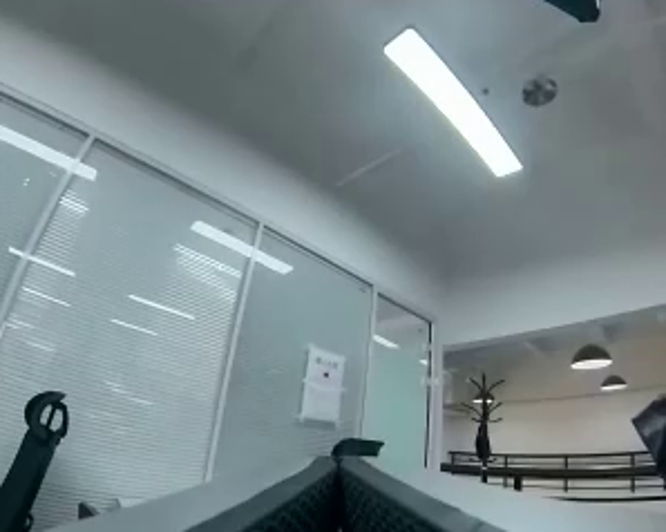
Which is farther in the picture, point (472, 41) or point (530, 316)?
point (530, 316)

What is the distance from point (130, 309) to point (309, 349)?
3.458ft

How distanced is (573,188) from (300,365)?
2839 millimetres

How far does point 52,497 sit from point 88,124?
1750mm

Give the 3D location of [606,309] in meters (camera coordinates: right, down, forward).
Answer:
(2.097, 0.302, 2.146)

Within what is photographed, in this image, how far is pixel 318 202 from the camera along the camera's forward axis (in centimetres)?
244.4

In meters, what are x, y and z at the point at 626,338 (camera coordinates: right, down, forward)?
(4.234, 0.976, 3.861)

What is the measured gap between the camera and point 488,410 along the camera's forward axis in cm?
238.3

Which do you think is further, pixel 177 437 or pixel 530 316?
pixel 530 316

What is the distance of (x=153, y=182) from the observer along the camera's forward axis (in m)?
1.654

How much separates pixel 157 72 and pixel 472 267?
10.059 feet

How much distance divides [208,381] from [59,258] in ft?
2.971

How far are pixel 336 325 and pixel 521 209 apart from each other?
7.213 feet

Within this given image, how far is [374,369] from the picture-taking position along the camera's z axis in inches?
93.91

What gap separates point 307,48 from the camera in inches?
84.19

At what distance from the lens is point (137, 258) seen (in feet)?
4.920

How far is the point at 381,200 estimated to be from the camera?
2.983 metres

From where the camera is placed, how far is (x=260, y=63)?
2241mm

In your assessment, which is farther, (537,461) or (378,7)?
(537,461)

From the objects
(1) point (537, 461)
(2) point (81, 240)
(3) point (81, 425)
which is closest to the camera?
(3) point (81, 425)

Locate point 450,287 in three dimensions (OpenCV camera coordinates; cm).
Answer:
(118.4, 20.6, 328.7)

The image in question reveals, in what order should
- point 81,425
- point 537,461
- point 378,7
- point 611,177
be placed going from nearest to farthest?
point 81,425, point 378,7, point 611,177, point 537,461

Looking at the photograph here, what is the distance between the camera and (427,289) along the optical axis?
123.27 inches
